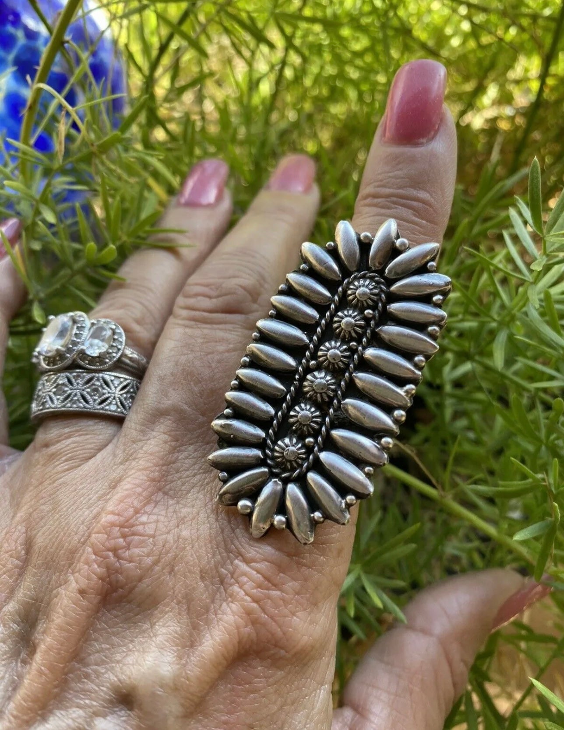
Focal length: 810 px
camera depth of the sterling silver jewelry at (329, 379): 14.0 centimetres
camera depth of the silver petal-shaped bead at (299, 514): 13.6 centimetres
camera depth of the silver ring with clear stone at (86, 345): 16.1 centimetres
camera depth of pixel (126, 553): 14.8 centimetres
